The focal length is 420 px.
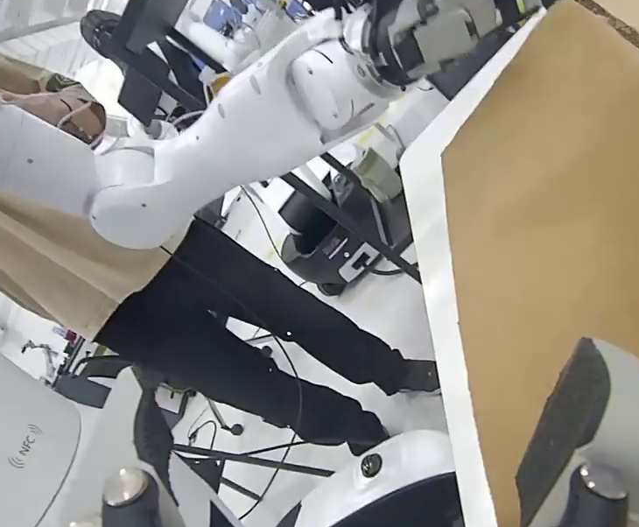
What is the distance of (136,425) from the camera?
9.5 cm

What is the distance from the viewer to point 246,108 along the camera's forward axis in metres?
0.478

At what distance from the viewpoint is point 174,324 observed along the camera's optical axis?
3.023 ft

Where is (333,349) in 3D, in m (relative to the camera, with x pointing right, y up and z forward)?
(0.028, -0.234, 1.114)

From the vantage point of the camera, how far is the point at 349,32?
39.4cm

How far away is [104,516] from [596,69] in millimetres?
243

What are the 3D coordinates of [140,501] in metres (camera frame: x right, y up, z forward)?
(-0.033, -0.043, 0.075)

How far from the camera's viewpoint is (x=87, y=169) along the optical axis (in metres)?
0.534

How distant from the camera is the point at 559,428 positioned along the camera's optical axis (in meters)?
0.079

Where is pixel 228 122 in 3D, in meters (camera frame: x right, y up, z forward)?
(-0.100, 0.149, 0.491)

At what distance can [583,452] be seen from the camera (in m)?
0.067

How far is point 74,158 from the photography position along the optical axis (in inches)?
20.55

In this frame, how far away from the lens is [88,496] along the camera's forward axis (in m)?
0.081
